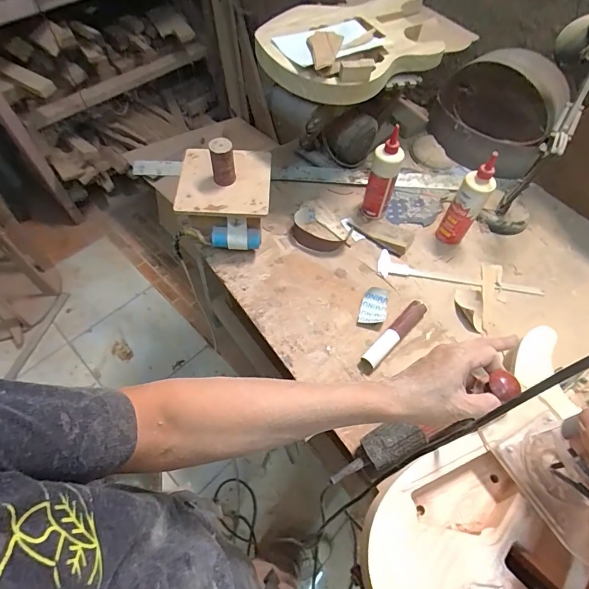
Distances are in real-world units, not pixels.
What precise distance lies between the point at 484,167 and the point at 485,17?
0.639 meters

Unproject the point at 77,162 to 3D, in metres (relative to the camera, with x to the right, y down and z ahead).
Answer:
(-0.846, -0.514, 1.466)

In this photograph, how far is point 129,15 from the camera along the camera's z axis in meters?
1.360

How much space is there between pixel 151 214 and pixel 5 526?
1.689 metres

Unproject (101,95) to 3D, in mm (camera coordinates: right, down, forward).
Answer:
(-743, -769, 1447)

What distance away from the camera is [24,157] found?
4.662 feet

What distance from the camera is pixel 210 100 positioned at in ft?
6.600

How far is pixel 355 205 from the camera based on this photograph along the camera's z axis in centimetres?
101.8

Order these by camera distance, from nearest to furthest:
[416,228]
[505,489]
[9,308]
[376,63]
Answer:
[505,489], [376,63], [416,228], [9,308]

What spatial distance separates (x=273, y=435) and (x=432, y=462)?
0.533ft

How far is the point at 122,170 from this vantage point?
1634mm

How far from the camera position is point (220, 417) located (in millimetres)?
352

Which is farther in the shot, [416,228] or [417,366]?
[416,228]

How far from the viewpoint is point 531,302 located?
0.863 m

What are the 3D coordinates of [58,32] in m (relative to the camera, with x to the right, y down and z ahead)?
(-0.704, -0.782, 1.118)

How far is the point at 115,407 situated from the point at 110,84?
60.15 inches

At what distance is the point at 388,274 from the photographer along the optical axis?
895 mm

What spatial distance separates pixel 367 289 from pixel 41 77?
4.136 feet

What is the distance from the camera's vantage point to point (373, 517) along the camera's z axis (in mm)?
349

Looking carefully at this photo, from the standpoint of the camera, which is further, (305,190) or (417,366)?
(305,190)

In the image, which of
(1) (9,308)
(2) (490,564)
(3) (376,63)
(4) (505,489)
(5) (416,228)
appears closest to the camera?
(2) (490,564)

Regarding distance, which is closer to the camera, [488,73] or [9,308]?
[488,73]

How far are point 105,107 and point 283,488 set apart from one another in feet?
5.275
